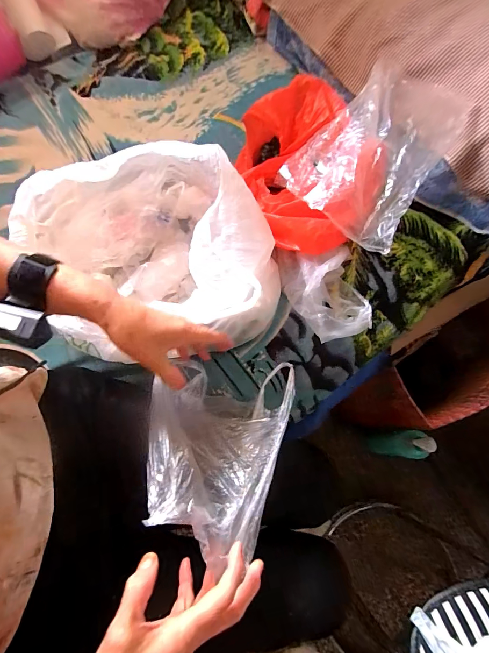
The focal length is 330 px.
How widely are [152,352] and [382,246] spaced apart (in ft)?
1.188

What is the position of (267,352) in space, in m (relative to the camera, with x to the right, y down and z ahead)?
(0.037, 0.042, 0.540)

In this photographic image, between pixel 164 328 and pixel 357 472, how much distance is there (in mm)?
780

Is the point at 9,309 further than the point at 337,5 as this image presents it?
No

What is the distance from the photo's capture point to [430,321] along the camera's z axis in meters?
0.609

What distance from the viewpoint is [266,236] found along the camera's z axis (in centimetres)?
46.5

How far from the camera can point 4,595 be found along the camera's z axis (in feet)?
0.954

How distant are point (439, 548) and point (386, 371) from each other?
1.841 feet

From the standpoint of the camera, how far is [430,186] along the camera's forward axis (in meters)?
0.588

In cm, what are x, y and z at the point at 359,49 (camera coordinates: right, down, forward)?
(21.1, -50.7, 60.4)

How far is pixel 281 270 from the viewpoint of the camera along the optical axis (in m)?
0.583

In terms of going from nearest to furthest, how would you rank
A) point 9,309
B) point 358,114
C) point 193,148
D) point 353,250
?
point 9,309
point 193,148
point 358,114
point 353,250

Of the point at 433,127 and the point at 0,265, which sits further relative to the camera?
the point at 433,127

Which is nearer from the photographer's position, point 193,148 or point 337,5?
point 193,148

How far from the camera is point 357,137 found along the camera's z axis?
49.4cm

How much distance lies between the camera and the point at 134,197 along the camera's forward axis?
0.519 meters

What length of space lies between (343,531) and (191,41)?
122.5cm

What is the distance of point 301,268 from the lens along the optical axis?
523mm

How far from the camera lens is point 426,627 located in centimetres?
43.4

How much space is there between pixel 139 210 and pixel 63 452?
14.35 inches

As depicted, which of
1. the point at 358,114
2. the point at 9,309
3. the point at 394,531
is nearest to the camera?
the point at 9,309

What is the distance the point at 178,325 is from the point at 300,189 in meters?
0.298

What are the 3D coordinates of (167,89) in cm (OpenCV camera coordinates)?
(-16.1, -49.5, 68.7)
